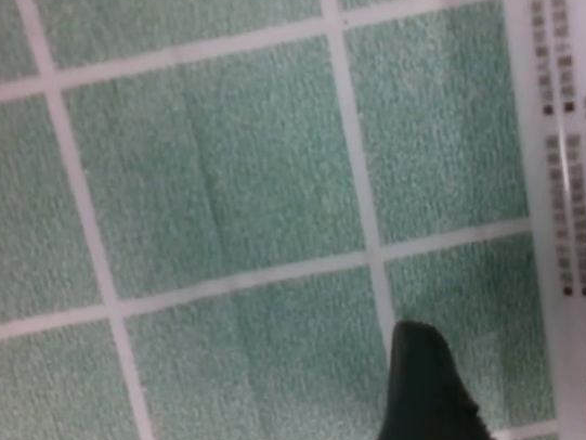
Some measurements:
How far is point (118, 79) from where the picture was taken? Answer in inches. about 4.2 inches
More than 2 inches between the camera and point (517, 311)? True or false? true
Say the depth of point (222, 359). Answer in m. about 0.110 metres
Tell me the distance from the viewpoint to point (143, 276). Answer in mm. about 110 millimetres
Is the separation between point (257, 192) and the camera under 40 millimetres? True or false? false
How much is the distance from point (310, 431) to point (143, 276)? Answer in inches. about 1.6 inches
